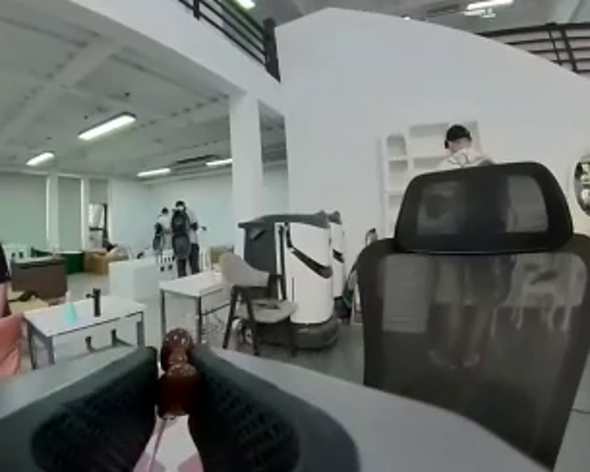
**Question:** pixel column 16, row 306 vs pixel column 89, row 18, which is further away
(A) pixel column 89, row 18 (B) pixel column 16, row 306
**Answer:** (B) pixel column 16, row 306

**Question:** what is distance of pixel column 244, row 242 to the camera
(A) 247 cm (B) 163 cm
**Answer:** (A) 247 cm

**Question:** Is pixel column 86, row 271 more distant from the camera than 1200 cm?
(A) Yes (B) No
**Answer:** (B) No

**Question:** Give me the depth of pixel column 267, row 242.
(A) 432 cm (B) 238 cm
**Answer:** (B) 238 cm

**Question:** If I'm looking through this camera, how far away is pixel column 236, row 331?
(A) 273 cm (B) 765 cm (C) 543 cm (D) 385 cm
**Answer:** (A) 273 cm

